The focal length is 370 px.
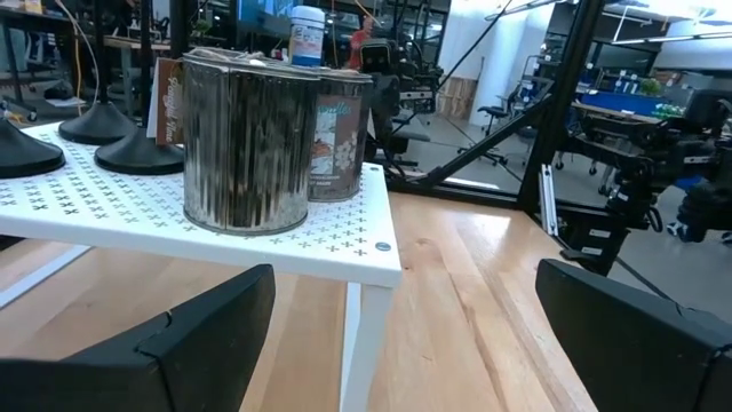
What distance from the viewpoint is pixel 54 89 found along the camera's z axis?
13.811ft

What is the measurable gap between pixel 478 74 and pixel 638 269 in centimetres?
304.3

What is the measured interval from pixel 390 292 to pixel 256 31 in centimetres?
113.4

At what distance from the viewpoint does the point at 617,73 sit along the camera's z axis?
14.621 ft

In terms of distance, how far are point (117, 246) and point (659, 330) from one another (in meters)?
0.226

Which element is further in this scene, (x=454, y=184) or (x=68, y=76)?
(x=68, y=76)

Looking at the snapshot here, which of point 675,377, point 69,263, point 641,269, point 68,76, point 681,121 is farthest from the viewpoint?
point 68,76

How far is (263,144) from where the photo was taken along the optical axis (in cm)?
19.8

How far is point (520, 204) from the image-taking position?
2.593ft

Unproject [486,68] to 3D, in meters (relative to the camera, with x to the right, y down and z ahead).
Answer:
(1.472, -1.782, 4.622)

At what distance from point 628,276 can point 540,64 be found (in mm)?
2895

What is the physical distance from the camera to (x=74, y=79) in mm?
4199

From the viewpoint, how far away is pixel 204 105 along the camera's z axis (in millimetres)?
191

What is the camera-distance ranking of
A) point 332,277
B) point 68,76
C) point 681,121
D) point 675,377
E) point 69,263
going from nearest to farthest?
point 675,377 → point 332,277 → point 69,263 → point 681,121 → point 68,76

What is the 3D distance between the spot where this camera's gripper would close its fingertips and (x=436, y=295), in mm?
344

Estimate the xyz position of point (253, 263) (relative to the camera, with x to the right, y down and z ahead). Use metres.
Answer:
(-0.063, 0.029, 0.201)

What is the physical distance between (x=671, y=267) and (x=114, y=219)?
3438mm

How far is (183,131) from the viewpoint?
207 millimetres

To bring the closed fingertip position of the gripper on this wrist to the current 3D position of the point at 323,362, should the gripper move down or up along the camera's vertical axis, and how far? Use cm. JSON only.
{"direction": "down", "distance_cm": 11.0}

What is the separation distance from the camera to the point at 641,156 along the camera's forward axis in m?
0.744

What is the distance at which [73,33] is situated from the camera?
3902mm

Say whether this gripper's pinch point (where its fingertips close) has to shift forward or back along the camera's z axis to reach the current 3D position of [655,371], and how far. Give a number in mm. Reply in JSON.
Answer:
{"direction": "back", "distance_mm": 42}

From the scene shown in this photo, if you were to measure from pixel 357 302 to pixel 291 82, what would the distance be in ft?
0.873

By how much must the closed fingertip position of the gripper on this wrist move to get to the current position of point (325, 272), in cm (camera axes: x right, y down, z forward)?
(-3.4, 1.5, 9.4)

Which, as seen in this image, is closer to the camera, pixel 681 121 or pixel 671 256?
pixel 681 121

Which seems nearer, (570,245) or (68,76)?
(570,245)

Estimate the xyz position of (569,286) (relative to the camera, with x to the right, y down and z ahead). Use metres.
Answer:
(0.049, 0.019, 0.091)
